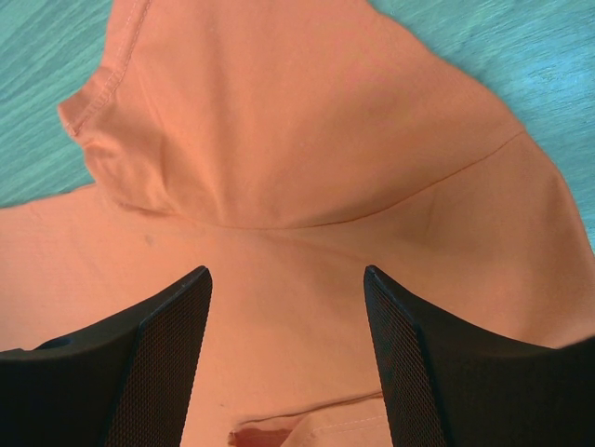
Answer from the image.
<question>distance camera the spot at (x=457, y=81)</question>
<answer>~5.8 in</answer>
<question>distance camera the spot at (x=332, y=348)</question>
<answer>~8.1 in</answer>
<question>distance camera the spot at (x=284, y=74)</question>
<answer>~6.9 in</answer>
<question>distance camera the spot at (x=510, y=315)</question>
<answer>~6.4 in</answer>
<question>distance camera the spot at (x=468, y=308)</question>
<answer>~6.7 in</answer>
